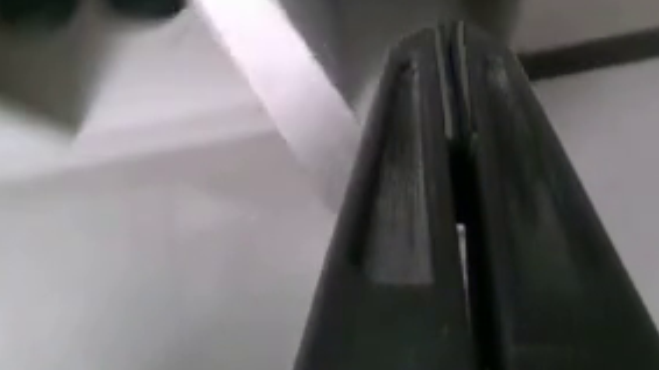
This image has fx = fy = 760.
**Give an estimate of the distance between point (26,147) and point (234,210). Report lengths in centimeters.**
I get 24.8 centimeters.

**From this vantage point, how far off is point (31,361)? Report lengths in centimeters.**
Looks like 98.7 centimeters.

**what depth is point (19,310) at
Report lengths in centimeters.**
Point (19,310) sits about 99.5 centimeters away.

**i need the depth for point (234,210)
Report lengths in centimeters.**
About 96.1 centimeters.

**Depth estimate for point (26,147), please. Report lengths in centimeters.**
Roughly 90.0 centimeters.

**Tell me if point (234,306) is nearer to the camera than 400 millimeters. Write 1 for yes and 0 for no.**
0

